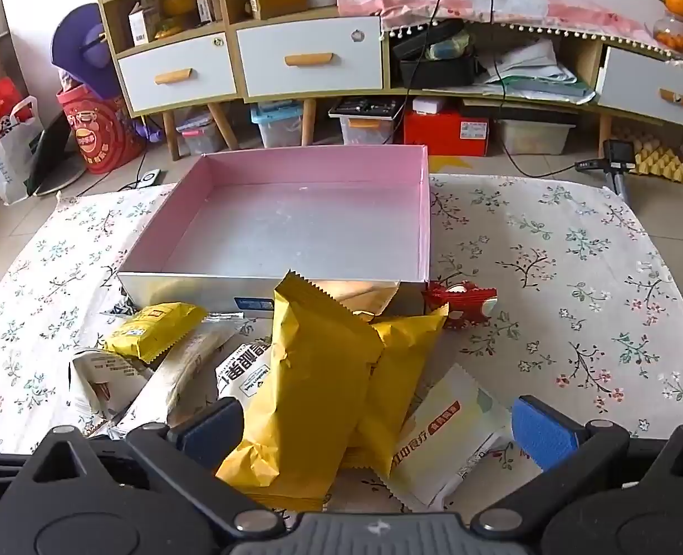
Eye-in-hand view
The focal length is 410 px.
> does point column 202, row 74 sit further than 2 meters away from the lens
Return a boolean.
false
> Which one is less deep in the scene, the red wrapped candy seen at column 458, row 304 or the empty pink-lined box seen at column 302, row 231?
The red wrapped candy.
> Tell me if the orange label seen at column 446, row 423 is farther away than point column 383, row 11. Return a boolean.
false
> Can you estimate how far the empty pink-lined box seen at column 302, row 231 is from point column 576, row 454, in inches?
~13.6 inches
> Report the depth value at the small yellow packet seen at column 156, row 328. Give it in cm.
Roughly 27.1 centimeters.
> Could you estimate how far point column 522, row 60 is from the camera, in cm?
Close to 88.6 centimeters.
